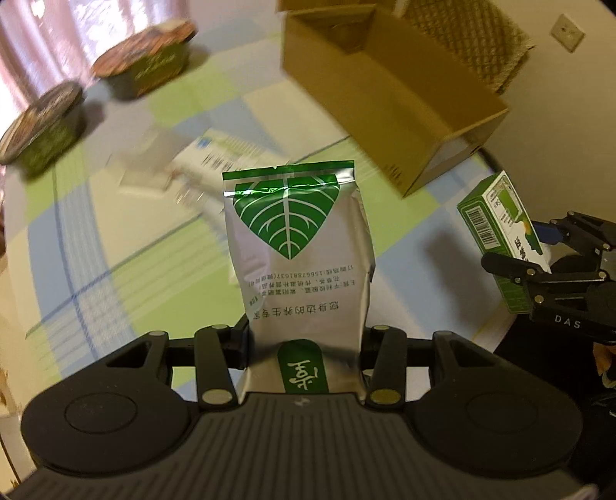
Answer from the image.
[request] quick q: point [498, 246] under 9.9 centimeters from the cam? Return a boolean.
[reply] false
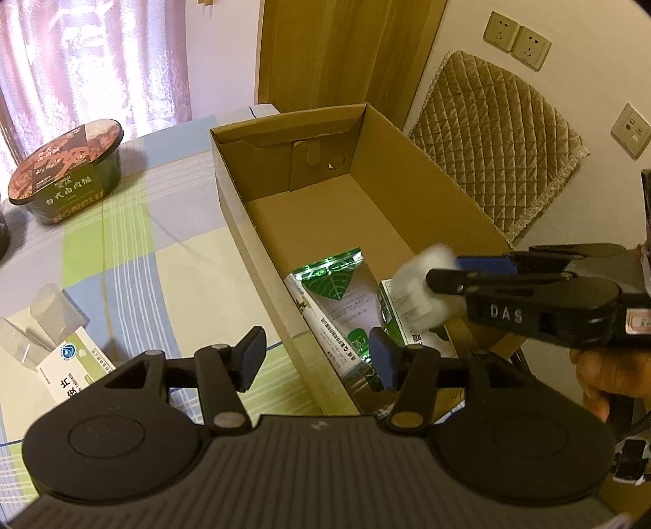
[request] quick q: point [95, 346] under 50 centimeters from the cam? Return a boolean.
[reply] true
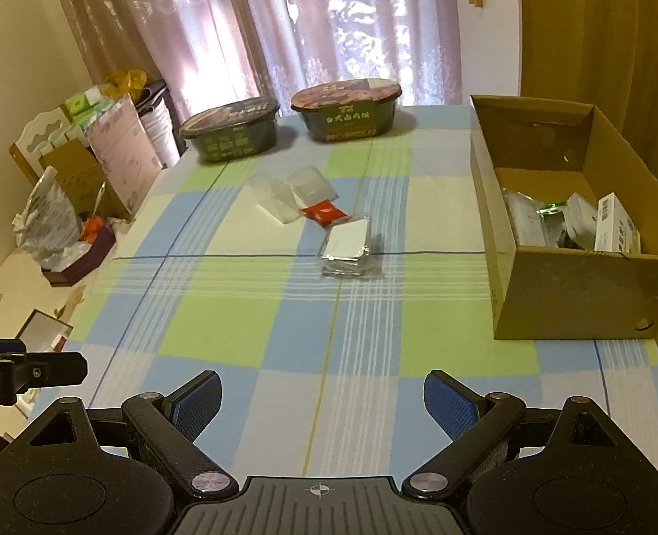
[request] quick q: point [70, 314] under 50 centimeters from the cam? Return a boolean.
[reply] false
